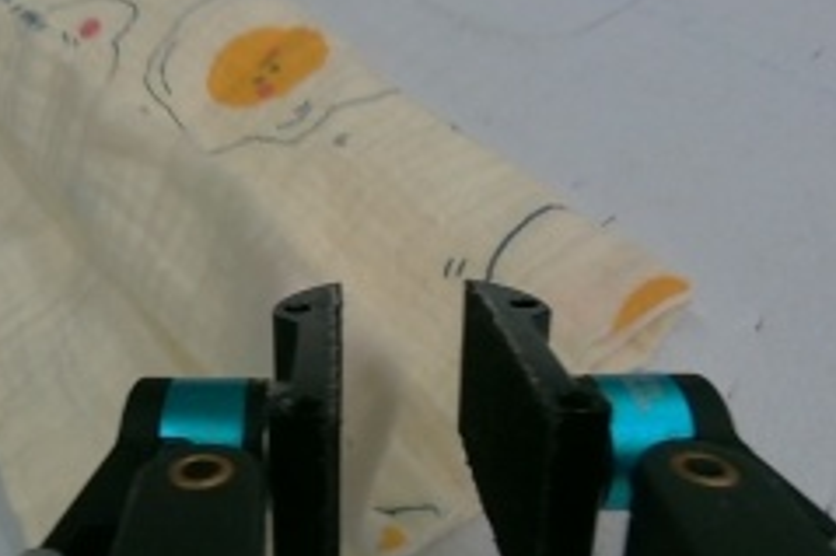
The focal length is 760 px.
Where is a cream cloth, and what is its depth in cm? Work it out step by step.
Pixel: (141, 159)
Edges: (8, 483), (328, 32)
Span in the image = √((328 − 8)² + (483 − 32)²) = 553 px
Actual span ≈ 14.5 cm
Depth = focal length × actual span ÷ span in the image = 760 × 14.5 ÷ 553 = 19.9 cm
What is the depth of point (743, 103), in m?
0.203
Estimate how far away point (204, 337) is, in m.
0.179
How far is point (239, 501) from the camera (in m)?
0.064
